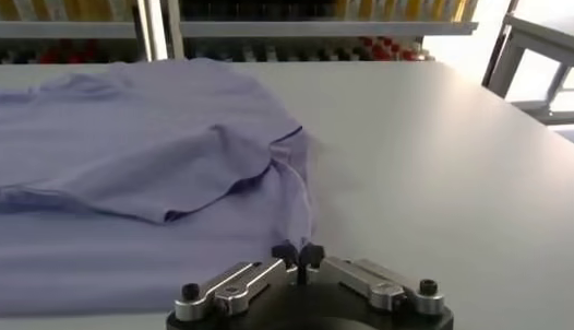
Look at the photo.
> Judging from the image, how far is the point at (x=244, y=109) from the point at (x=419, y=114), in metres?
Roughly 0.189 m.
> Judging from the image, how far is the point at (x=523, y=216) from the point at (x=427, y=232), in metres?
Roughly 0.079 m.
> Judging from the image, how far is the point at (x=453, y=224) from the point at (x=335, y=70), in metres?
Roughly 0.302 m.
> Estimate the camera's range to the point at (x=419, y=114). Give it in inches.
Roughly 15.3 in.
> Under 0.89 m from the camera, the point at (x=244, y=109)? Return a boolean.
True
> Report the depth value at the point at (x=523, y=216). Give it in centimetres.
Roughly 25.6 cm.
